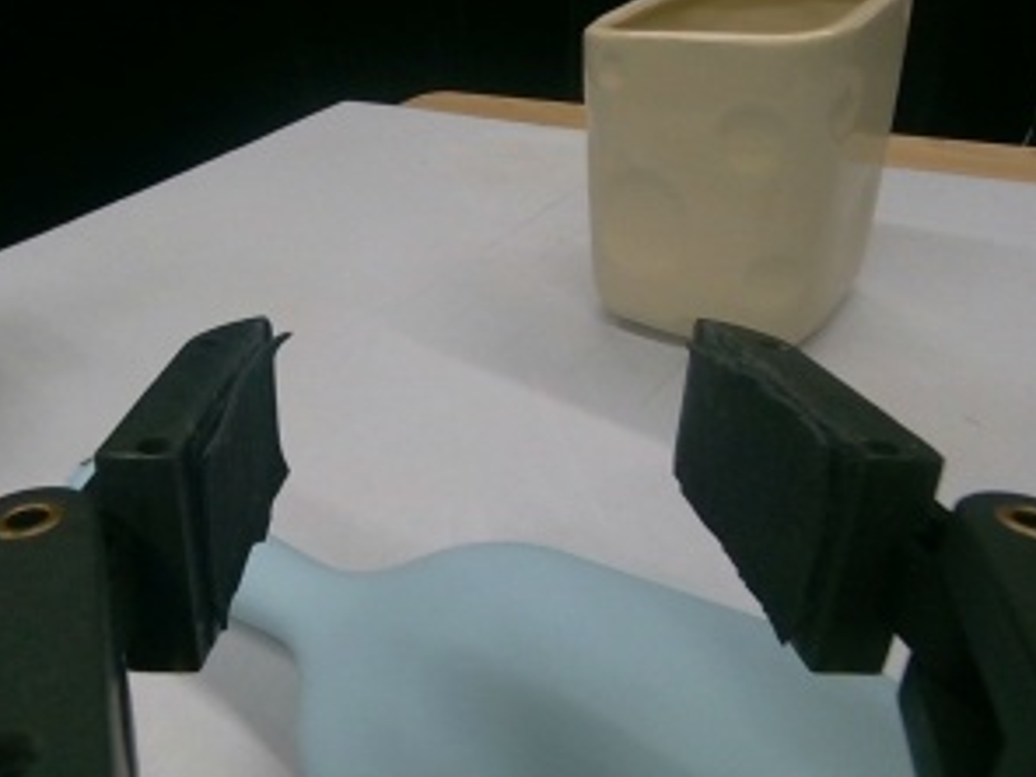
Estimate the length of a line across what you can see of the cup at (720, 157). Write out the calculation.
Real span ≈ 9.0 cm
Endpoints: (589, 157), (880, 157)
Span in pixels = 880 - 589 = 291 px
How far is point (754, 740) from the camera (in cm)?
11.5
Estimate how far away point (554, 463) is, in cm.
23.4
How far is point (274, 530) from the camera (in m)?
0.229
